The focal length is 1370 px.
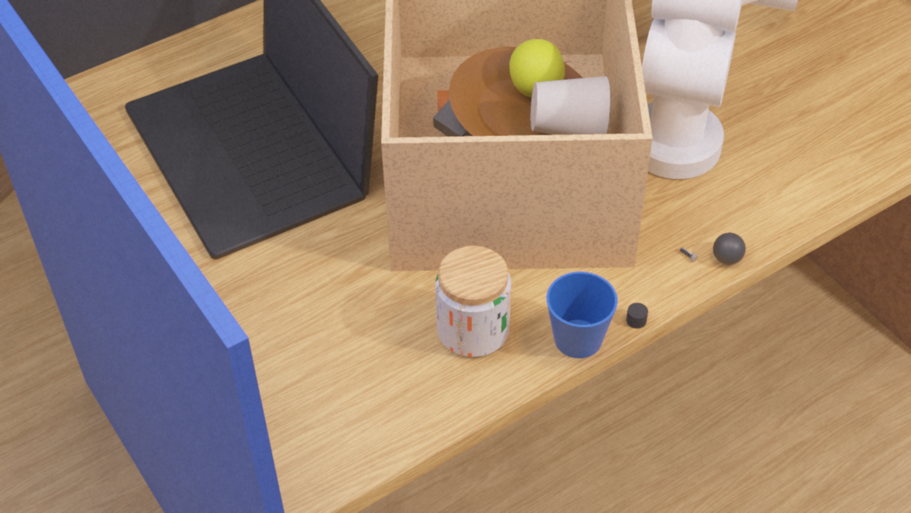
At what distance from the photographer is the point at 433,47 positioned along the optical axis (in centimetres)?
192.3

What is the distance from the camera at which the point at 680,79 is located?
5.478ft

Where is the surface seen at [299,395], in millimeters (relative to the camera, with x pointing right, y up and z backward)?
(-178, -159, -1564)

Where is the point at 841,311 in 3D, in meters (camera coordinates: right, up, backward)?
(0.697, -0.100, -2.471)

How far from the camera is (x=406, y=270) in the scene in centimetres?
168.2

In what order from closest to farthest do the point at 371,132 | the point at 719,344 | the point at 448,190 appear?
the point at 448,190, the point at 371,132, the point at 719,344

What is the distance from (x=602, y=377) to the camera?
2.38 meters

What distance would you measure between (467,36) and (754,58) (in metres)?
0.41

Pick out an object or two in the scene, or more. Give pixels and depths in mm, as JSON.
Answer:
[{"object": "laptop", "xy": [267, 132], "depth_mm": 1826}, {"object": "jar", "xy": [472, 301], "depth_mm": 1517}]

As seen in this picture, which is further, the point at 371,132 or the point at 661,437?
the point at 661,437

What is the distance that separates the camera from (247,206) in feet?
5.71

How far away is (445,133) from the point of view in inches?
70.19

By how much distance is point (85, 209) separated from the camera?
1509mm

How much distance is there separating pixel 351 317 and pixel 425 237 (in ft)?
0.42

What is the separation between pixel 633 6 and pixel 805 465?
81.8cm

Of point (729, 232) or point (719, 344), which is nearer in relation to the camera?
point (729, 232)

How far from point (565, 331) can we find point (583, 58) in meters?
0.53

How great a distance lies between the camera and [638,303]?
1622mm
